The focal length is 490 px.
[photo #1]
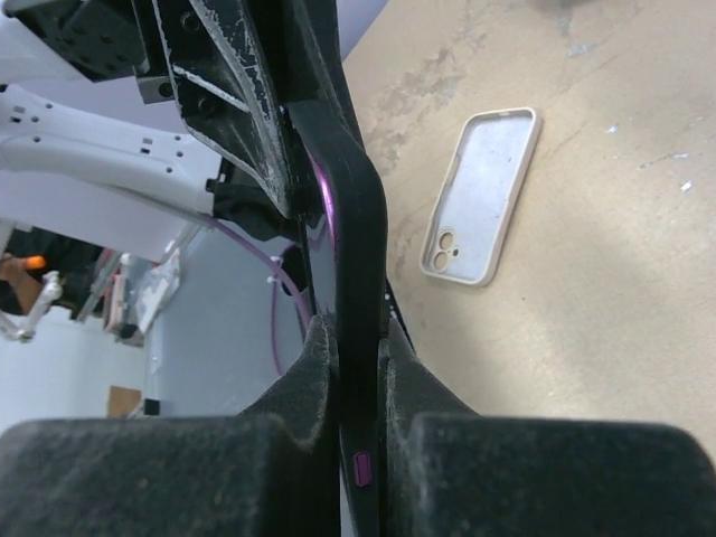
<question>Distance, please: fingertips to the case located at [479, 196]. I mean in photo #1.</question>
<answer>11.4 in.</answer>
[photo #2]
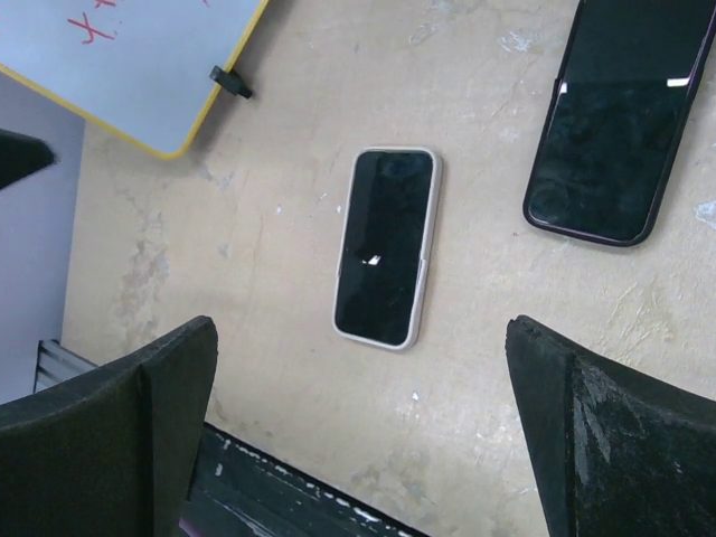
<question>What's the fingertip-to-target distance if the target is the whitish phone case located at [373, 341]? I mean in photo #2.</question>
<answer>9.1 in.</answer>
